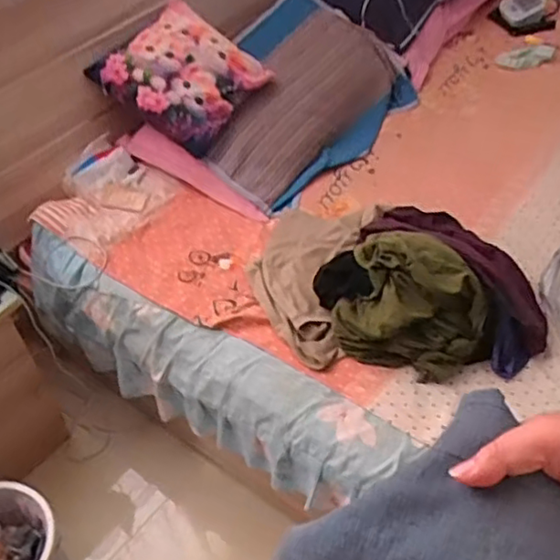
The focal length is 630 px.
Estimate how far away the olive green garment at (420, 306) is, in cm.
118.5
